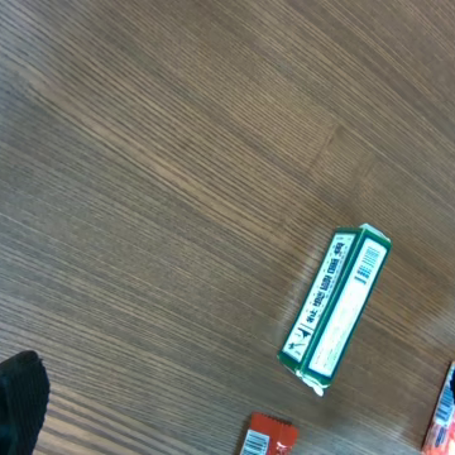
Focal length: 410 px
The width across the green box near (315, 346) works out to 3.6 cm.
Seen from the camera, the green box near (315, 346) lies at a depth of 23.6 cm.
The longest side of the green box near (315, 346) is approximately 9.7 cm.
